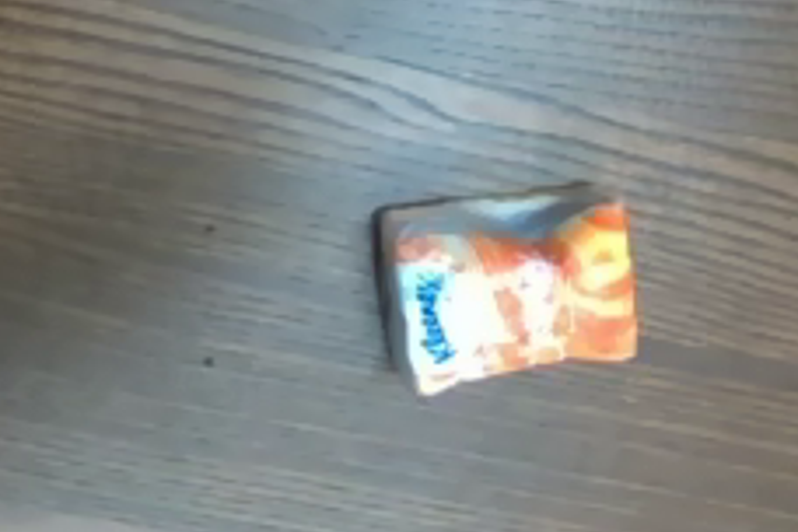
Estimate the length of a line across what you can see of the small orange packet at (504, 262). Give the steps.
Physical span ≈ 5.6 cm
Opposite edges: (496, 198), (518, 368)
Span in pixels = sqrt((518 - 496)^2 + (368 - 198)^2) = 171 px
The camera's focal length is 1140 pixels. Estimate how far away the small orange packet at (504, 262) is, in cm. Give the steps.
Distance = focal length * physical span / span in pixels = 1140 * 5.6 / 171 = 37.3 cm
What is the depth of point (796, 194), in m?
0.385
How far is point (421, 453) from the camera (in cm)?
37.7
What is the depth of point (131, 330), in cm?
35.8
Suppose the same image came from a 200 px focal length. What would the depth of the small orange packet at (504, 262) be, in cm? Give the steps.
Distance = focal length * physical span / span in pixels = 200 * 5.6 / 171 = 6.5 cm
